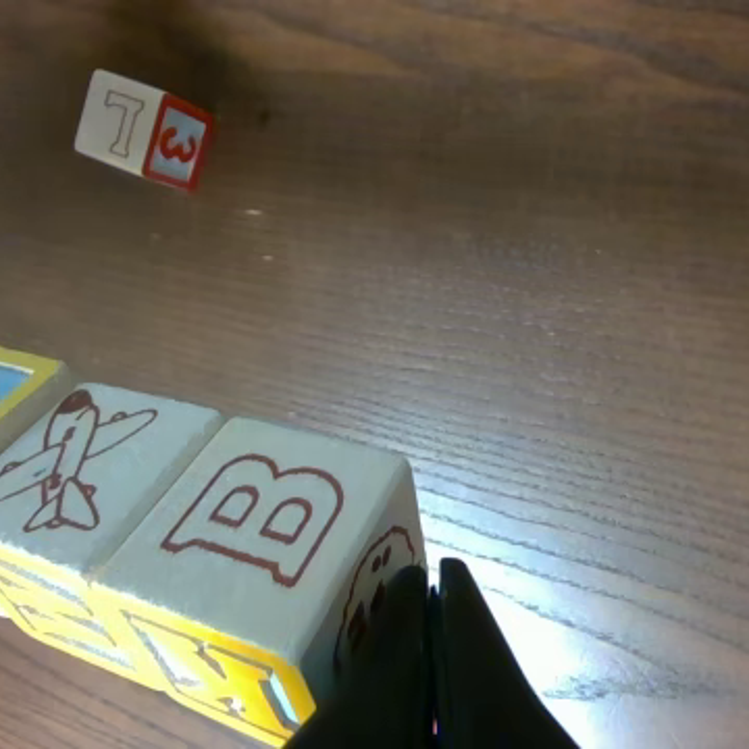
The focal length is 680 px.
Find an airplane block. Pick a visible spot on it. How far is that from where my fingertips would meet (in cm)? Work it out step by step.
Where the fingertips would meet: pixel (412, 619), depth ≈ 9.5 cm
Airplane block: pixel (48, 510), depth ≈ 9.0 cm
Ahead = object depth − fingertip depth = 9.0 − 9.5 = -0.5 cm
Right of the fingertips ≈ -4.9 cm
Down from the fingertips ≈ -1.6 cm
Total distance = √(ahead² + right² + down²) = √((-0.5)² + (-4.9)² + (-1.6)²) = 5.2 cm
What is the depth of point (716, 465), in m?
0.210
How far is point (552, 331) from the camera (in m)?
0.223
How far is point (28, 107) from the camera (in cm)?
28.1
